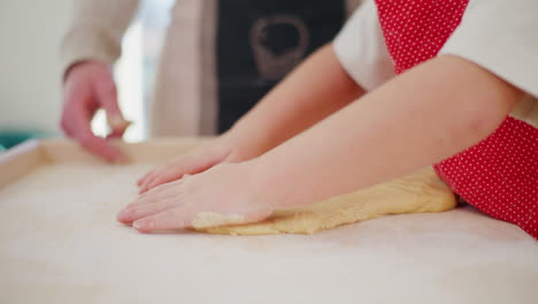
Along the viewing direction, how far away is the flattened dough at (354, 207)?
63.7 centimetres
